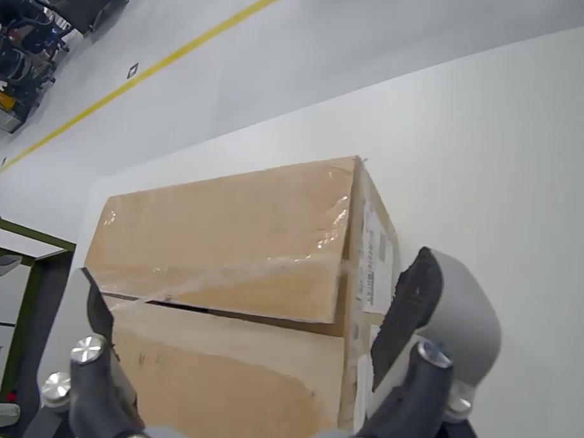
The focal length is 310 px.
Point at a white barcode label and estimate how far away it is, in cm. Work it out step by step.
Location: (379, 253)
Edge pixels: (375, 312), (377, 216)
Size in pixels = √((377 − 375)² + (312 − 216)²) = 96 px
True size ≈ 7.8 cm
Depth = focal length × true size ÷ size in pixels = 310 × 7.8 ÷ 96 = 25.2 cm
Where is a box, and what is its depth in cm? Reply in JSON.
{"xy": [291, 248], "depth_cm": 21.6}
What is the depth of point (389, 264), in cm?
28.8
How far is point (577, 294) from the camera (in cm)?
23.6
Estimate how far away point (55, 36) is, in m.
3.384
